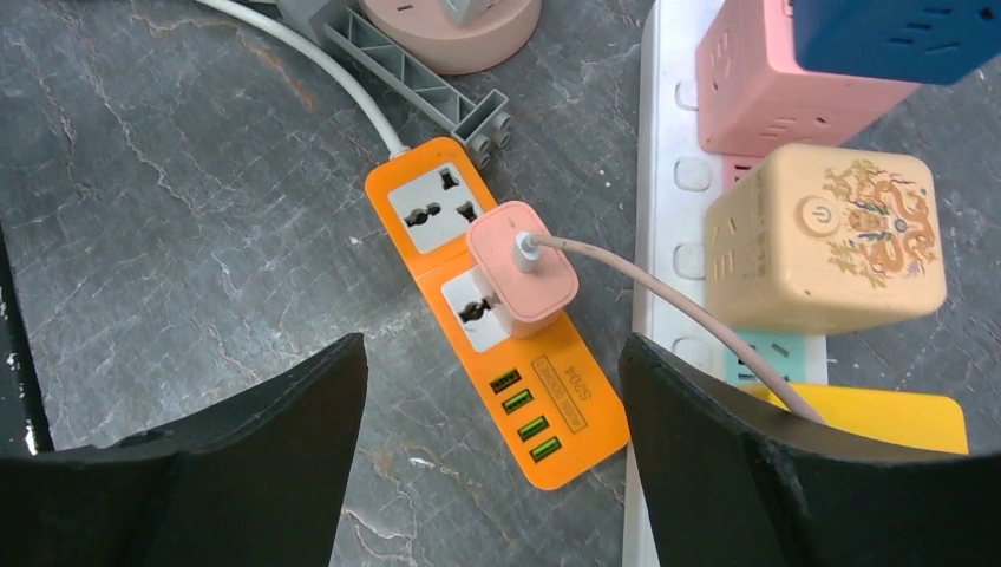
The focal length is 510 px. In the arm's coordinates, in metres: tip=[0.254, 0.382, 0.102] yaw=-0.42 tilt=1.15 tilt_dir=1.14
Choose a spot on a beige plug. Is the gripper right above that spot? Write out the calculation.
Beige plug: pixel (825, 266)
Going straight down, the gripper lands at: (489, 366)
Gap right in the image ≈ 0.106 m
Gap up in the image ≈ 0.025 m
Image right, in the arm's axes = (cos(yaw), sin(yaw)) = (cos(-0.42), sin(-0.42)) = (0.913, -0.408)
Image up, in the arm's axes = (-sin(yaw), cos(yaw)) = (0.408, 0.913)
Move = gap right · image right + gap up · image up = 0.106 · (0.913, -0.408) + 0.025 · (0.408, 0.913) = (0.107, -0.020) m
New position = tip + move = (0.254, 0.382) + (0.107, -0.020) = (0.361, 0.362) m
Distance to move = √(0.107² + (-0.020)²) = 0.109 m
Lined up (within 0.02 m)? 0.109 ≥ 0.02, so no
